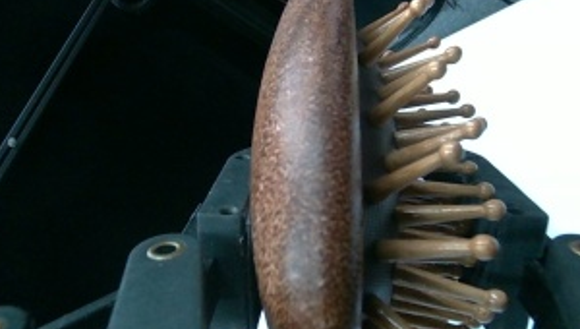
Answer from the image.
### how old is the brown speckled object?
I can't tell its age from the photo.

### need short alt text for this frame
Brown hairbrush with knobbed wooden pins

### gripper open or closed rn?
It looks at least partly open, with its black parts apart on either side of the brush.

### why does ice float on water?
Ice floats because it's less dense than liquid water.

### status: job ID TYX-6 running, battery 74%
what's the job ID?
The job ID is TYX-6.

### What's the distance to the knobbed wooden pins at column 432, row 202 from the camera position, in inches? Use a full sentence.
The knobbed wooden pins at column 432, row 202 lies at roughly 3.3 inches from the camera.

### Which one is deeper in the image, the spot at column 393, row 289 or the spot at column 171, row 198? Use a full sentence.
Of the spot at column 171, row 198 and the spot at column 393, row 289, the one farther from the camera is the spot at column 171, row 198.

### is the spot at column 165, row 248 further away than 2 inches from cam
Yes

